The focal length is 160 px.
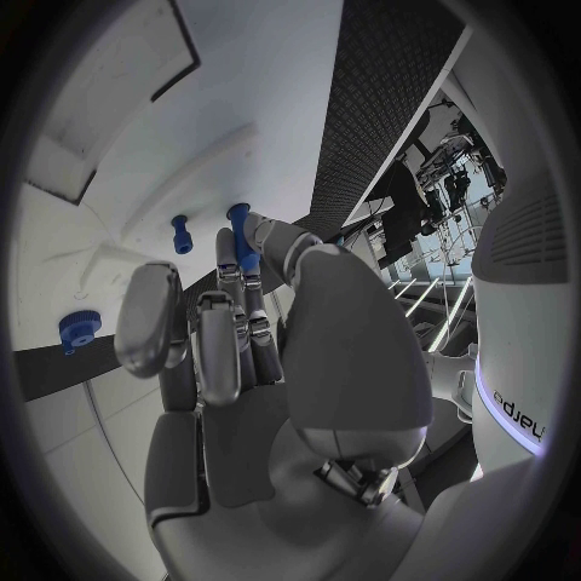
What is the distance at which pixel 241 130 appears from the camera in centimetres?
7.1

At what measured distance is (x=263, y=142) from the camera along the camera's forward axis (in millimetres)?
86

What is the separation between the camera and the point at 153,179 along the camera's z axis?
2.47 inches

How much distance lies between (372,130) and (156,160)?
0.176m

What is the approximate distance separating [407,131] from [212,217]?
0.771 ft

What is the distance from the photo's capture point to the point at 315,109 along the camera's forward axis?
80 millimetres

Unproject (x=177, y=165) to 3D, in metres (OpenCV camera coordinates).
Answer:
(-0.058, -0.053, 0.066)

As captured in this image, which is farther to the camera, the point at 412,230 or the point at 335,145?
the point at 412,230

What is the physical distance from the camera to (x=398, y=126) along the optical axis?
0.120 metres

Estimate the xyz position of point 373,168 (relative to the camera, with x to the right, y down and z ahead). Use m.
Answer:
(0.128, -0.142, 0.197)

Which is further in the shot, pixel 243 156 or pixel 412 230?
pixel 412 230

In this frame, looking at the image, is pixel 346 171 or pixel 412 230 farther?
pixel 412 230

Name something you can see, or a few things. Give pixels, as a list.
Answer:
- small blue peg (240, 240)

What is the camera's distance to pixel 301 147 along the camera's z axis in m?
0.107

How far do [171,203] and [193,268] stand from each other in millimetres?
113

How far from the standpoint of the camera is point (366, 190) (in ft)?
0.883

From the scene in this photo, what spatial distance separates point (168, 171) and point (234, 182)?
47mm

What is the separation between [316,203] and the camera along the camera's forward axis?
0.226m
